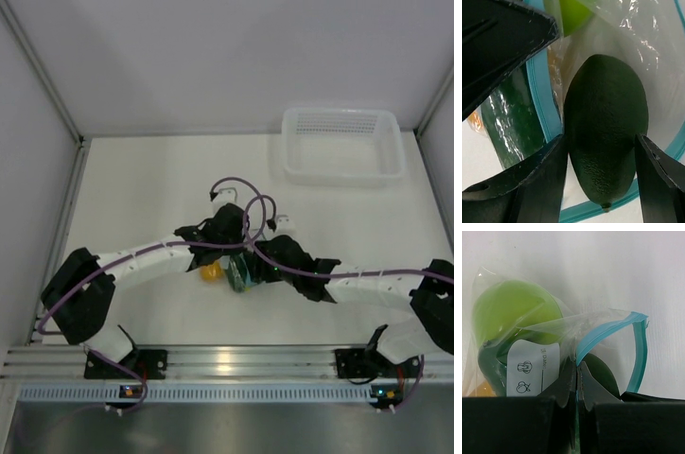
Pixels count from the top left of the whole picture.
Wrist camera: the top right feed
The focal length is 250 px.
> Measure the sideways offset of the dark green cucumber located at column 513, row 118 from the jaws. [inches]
left 2.0 inches
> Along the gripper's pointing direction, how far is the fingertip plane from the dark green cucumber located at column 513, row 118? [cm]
0.8 centimetres
